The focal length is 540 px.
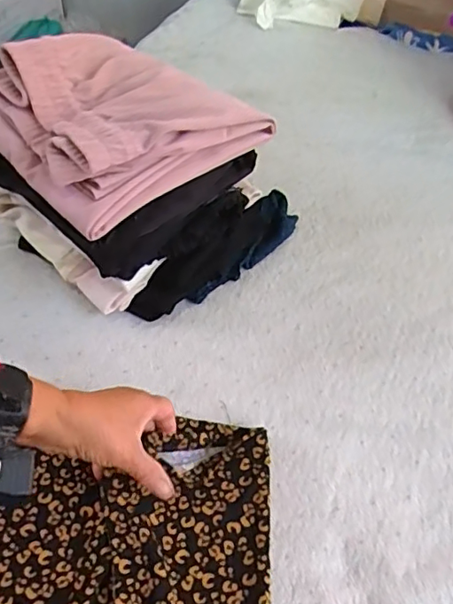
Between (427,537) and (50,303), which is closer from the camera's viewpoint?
(427,537)

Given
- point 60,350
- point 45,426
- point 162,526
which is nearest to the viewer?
point 45,426

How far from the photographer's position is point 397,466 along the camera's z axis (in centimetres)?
53.1

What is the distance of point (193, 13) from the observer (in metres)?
1.037

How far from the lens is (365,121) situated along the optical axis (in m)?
0.904

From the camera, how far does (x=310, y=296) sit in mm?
663

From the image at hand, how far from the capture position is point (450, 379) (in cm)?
59.5

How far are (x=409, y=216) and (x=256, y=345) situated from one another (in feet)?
1.043

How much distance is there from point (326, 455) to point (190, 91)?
0.403 meters

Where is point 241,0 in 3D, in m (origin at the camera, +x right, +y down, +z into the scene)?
(0.029, -0.589, 1.056)

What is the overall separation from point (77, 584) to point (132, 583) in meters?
0.044

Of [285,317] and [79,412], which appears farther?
[285,317]

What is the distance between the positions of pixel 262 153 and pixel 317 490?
19.33 inches

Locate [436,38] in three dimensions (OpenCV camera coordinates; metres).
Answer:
(0.419, -0.525, 1.084)

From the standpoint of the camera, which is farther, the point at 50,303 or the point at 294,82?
the point at 294,82

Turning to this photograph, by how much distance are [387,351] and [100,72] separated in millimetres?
447

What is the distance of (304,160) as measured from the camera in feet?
2.717

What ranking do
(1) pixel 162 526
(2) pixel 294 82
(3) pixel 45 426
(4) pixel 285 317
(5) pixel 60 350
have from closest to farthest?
(3) pixel 45 426 < (1) pixel 162 526 < (5) pixel 60 350 < (4) pixel 285 317 < (2) pixel 294 82

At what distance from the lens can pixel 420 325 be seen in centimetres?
64.2

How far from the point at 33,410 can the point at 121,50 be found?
435 mm

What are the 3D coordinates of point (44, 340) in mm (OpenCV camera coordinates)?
(-196, 41, 585)

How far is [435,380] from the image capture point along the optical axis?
59.2 centimetres

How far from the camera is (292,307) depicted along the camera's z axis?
65.0cm
